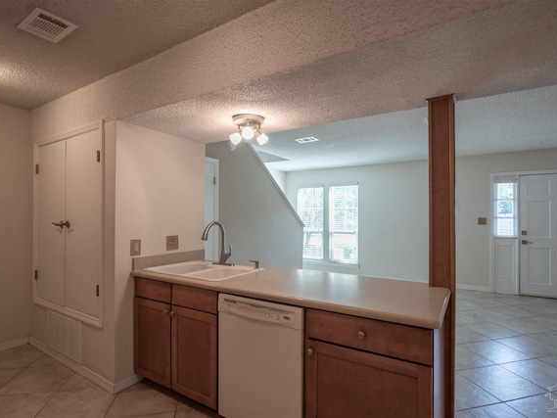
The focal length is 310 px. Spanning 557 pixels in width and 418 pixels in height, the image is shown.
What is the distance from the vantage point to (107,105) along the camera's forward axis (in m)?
2.31

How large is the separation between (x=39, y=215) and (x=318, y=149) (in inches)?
145

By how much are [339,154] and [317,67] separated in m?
4.05

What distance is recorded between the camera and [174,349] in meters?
2.10

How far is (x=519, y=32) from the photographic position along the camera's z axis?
46.8 inches

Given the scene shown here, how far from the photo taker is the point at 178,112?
2095 mm

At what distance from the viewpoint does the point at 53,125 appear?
9.19 ft

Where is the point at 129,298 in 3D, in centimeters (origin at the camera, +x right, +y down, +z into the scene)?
(-110, 66, 234)

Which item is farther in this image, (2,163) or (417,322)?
(2,163)

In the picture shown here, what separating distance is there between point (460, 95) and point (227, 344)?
1.97 meters

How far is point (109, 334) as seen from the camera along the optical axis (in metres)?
2.27

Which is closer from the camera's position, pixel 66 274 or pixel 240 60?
pixel 240 60

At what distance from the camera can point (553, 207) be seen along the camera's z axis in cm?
474

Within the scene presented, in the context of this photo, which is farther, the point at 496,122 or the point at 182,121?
the point at 496,122

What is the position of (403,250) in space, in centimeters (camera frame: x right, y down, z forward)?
(246, 81, 604)

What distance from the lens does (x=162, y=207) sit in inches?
99.5

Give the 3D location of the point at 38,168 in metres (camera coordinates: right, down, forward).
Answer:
(-2.20, -0.37, 2.93)

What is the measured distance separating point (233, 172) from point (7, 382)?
272cm

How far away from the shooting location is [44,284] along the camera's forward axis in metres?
2.85

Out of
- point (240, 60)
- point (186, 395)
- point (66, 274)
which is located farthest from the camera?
point (66, 274)

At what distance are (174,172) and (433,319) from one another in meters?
2.18

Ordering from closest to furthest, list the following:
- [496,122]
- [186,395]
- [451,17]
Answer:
[451,17], [186,395], [496,122]

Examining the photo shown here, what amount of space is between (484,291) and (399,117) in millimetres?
3775
